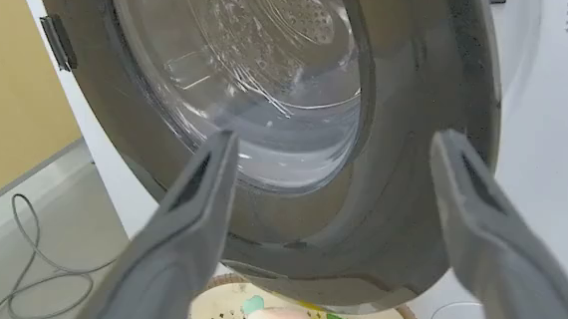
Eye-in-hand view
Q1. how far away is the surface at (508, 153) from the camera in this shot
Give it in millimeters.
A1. about 411 mm

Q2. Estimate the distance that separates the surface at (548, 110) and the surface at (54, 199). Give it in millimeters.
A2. about 1163 mm

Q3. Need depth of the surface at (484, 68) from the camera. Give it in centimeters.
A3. about 21.7 cm

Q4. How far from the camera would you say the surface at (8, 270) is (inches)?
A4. about 40.4 in

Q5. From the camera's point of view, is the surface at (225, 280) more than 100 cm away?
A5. no

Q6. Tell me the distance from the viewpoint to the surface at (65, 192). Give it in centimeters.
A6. about 125.3 cm

